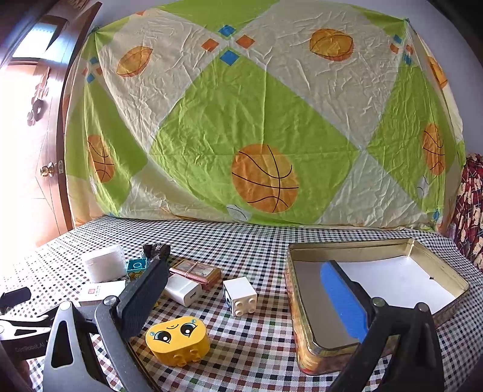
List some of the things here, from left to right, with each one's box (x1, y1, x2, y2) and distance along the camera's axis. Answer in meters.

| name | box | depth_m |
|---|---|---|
| white plastic container | [81, 245, 126, 283] | 0.233 |
| teal toy block | [127, 258, 148, 281] | 0.226 |
| black plastic object | [142, 243, 165, 261] | 0.286 |
| yellow toy block | [146, 316, 210, 367] | 0.129 |
| small white box | [164, 274, 202, 307] | 0.215 |
| white toy block | [223, 277, 257, 317] | 0.197 |

